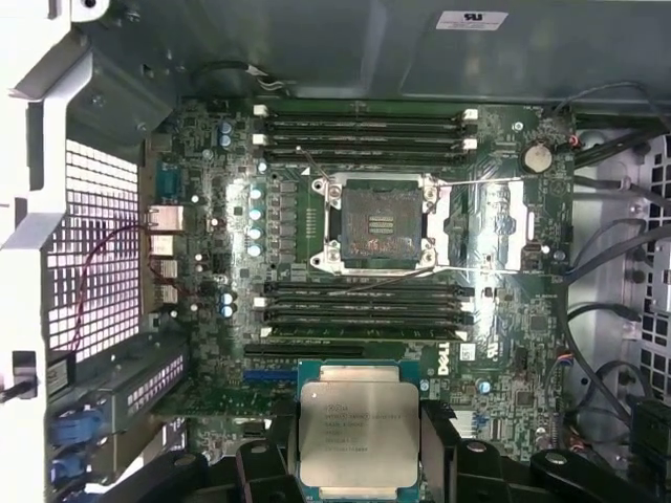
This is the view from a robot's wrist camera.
Depth-wise, of the cpu located at (x=358, y=430) and the socket located at (x=380, y=222), the nearer is the cpu.
Looking through the camera, the green motherboard located at (x=509, y=351) is about 31.5 centimetres away.
Of the spot at (x=336, y=48) and the spot at (x=325, y=72), the camera is farther from the spot at (x=325, y=72).
From the lens, the spot at (x=461, y=140) is about 29.4 centimetres away.
Measured from the camera, the farther of the spot at (x=503, y=57) and the spot at (x=475, y=320) is the spot at (x=475, y=320).
By my estimate, the spot at (x=596, y=451) is 31.4 centimetres from the camera.
